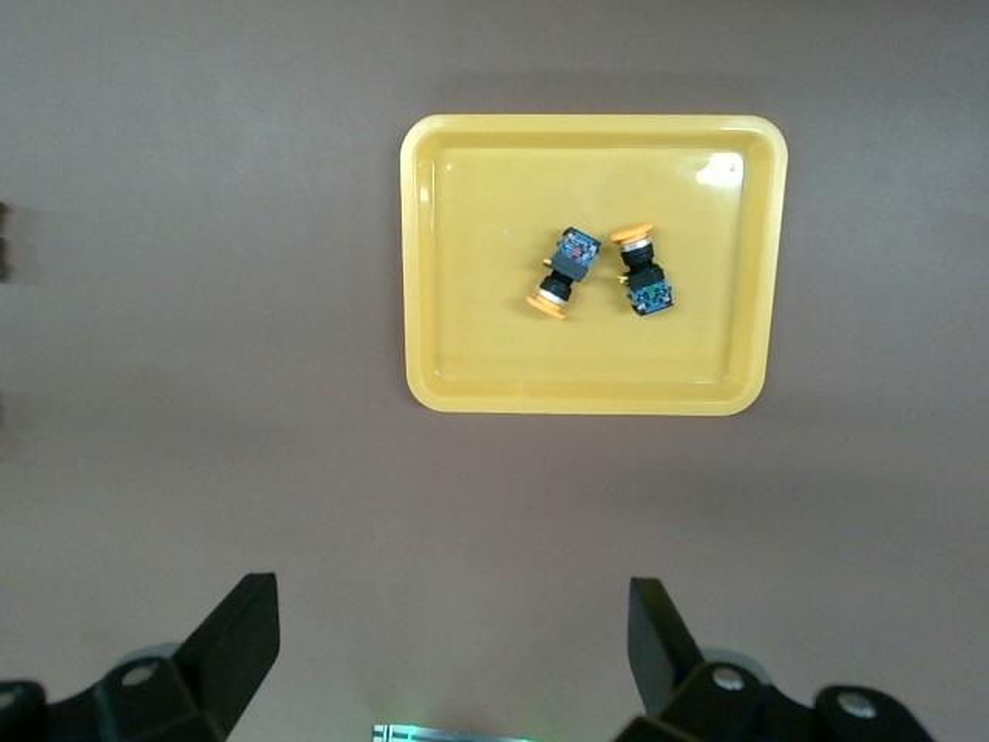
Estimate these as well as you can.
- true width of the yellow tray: 332 mm
